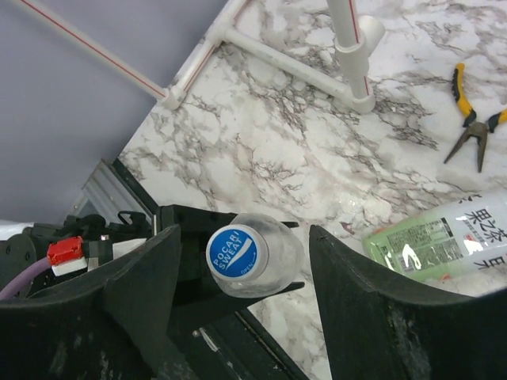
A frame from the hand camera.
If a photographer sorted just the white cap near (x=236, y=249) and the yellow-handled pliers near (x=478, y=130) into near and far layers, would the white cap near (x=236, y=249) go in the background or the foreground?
the foreground
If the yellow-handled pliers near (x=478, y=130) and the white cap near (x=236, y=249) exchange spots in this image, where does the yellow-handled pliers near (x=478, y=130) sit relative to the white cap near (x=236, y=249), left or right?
left
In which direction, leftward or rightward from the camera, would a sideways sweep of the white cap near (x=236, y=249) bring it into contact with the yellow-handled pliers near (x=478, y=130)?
rightward
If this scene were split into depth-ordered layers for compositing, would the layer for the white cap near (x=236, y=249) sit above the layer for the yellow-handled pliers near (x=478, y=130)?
yes
